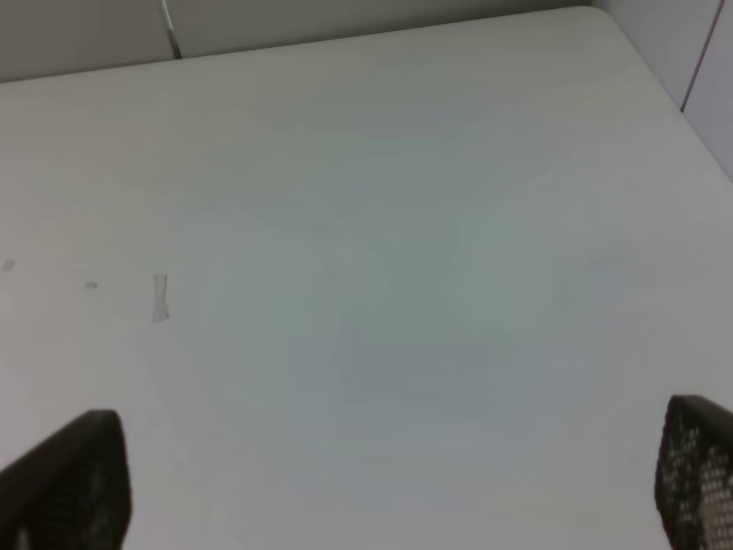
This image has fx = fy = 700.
Of pixel (49,435) and pixel (441,452), which lies nearer to the camera?
pixel (49,435)

Distance, pixel (214,61) to pixel (649,103)?
39.2cm

Tell me the distance from the camera to pixel (466,384).
42.2cm

What's the depth to pixel (649,103)?
59.6cm

What's the spatial distance between pixel (466,384) and pixel (561,463)?
7.0cm

Of the two, pixel (561,463) and pixel (110,59), which is closest to the camera?
pixel (561,463)

camera to pixel (214,61) distance pls
66.1cm

I'd like to know the distance between pixel (110,59) and pixel (49,435).
62.5cm

